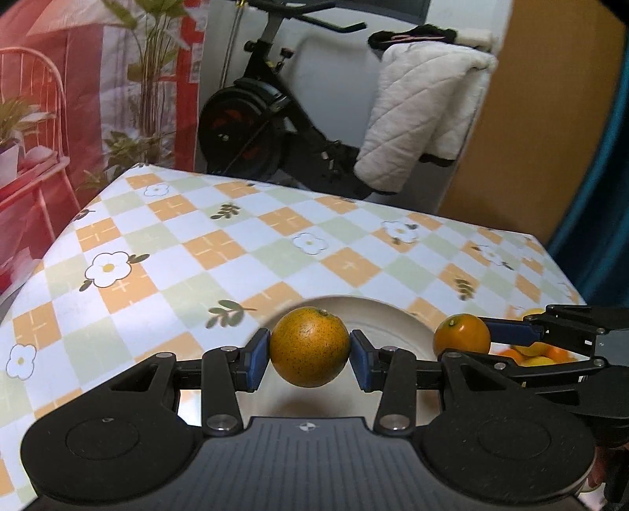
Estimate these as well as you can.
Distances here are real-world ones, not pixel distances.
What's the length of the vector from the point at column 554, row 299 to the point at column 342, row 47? ~125.1 cm
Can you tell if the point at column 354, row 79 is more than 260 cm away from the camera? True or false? false
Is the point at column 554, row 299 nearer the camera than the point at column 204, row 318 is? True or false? false
